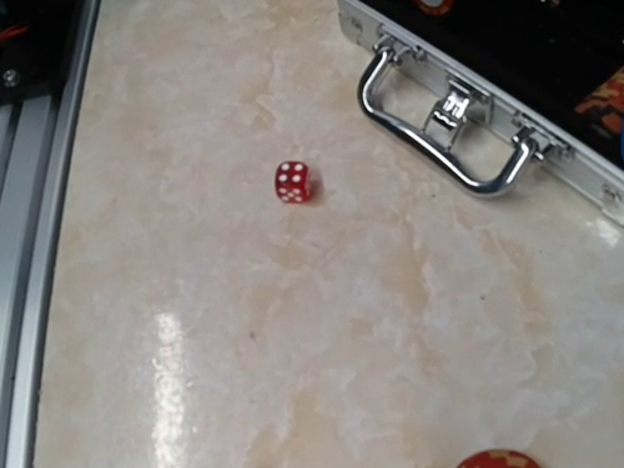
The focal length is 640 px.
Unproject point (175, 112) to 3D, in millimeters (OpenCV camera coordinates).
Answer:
(-81, -73, 373)

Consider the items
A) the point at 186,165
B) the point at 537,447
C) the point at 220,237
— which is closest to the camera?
the point at 537,447

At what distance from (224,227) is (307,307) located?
6.4cm

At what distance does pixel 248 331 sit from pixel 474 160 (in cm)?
14.4

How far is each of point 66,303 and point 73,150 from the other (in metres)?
0.11

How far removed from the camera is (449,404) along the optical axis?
26.1 centimetres

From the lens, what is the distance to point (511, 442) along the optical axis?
250 mm

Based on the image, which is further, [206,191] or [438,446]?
[206,191]

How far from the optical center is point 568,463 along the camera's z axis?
241 millimetres

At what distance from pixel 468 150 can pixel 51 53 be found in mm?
281

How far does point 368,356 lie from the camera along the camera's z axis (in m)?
0.28

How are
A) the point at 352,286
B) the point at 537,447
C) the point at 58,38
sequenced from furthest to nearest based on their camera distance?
the point at 58,38
the point at 352,286
the point at 537,447

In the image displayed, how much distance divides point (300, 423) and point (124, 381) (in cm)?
8.7

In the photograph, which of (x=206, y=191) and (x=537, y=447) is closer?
(x=537, y=447)

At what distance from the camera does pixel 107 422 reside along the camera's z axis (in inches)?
10.88

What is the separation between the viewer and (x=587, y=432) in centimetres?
24.6

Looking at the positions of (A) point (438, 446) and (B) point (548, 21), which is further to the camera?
(B) point (548, 21)

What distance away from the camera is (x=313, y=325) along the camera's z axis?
0.29 metres

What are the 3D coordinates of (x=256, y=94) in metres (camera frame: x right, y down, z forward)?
(-0.032, -0.083, 0.371)

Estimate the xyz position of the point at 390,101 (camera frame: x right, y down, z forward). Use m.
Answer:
(0.044, -0.074, 0.352)

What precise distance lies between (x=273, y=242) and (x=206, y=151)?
0.07 m

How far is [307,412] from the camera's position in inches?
10.55

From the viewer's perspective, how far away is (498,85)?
0.31 m
